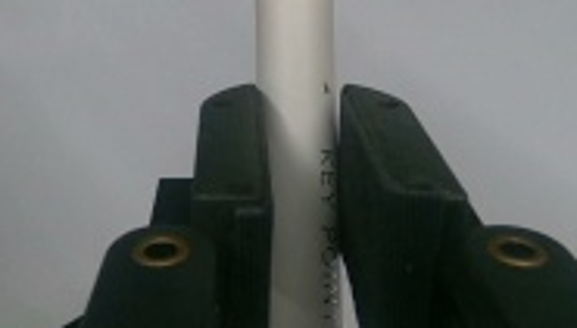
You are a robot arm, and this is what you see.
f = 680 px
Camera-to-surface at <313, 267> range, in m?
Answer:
About 0.089m.
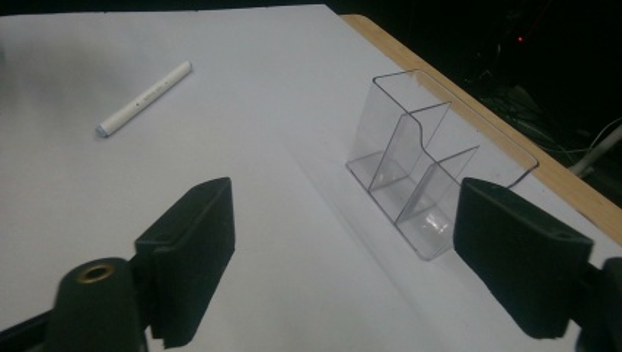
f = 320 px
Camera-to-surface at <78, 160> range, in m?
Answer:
About 0.280m.
